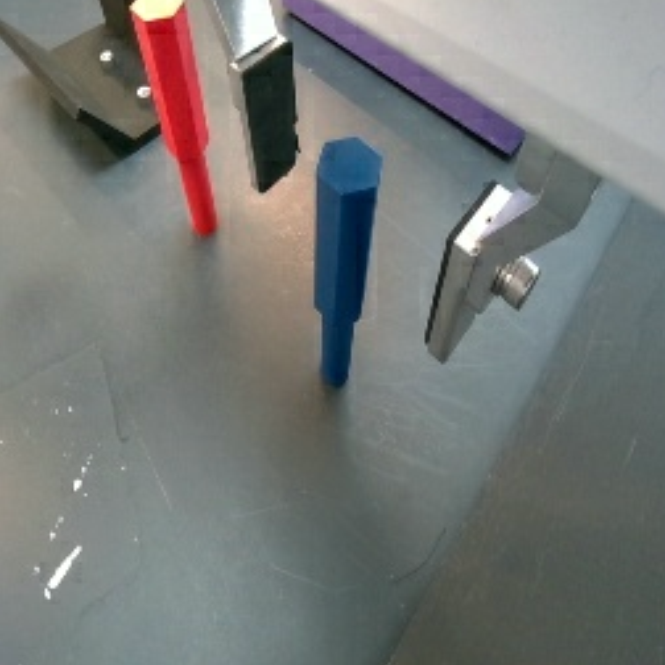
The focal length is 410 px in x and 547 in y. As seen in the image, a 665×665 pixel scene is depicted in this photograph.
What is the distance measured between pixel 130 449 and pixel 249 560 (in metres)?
0.070

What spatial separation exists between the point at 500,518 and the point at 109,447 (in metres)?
0.177

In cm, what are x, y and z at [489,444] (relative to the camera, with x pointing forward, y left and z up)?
(20.2, -7.7, -4.1)

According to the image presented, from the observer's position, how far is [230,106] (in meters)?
0.310

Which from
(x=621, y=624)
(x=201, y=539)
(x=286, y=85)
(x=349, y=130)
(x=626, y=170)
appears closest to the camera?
(x=626, y=170)

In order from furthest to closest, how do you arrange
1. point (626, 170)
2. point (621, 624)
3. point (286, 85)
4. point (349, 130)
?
point (349, 130)
point (286, 85)
point (621, 624)
point (626, 170)

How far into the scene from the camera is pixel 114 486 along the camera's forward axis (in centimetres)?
18.5

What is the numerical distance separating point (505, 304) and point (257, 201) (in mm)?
160

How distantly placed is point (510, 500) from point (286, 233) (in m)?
0.166

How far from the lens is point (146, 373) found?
21.1 centimetres

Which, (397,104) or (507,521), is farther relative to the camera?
(397,104)

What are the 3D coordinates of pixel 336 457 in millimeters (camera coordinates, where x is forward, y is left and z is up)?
(196, -2, -45)

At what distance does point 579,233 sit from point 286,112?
210 mm

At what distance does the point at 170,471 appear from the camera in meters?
0.190

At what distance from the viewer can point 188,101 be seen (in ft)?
0.640

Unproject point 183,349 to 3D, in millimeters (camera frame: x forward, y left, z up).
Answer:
(217, 79, -7)

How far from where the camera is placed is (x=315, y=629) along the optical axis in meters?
0.165

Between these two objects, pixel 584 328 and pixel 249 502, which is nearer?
pixel 249 502

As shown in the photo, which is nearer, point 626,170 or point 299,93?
point 626,170

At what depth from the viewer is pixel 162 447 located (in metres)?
0.194

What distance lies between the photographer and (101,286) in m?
0.233

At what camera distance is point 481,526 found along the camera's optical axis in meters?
0.171

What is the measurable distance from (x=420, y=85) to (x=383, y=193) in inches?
3.44
